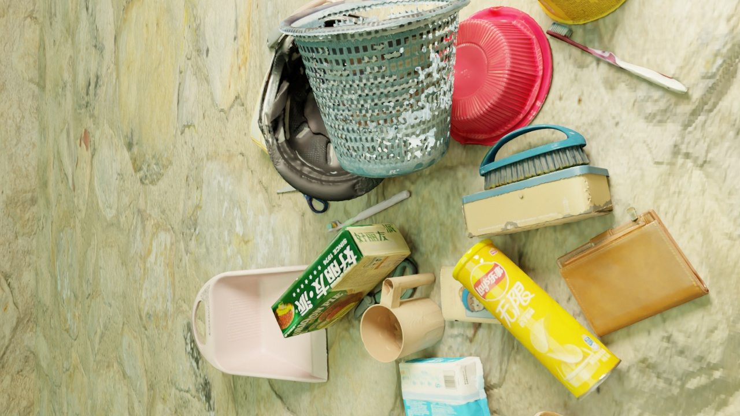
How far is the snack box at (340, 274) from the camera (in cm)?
85.9
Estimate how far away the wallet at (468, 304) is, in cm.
75.5
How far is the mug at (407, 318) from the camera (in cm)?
79.3
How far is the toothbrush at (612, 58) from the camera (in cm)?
62.5
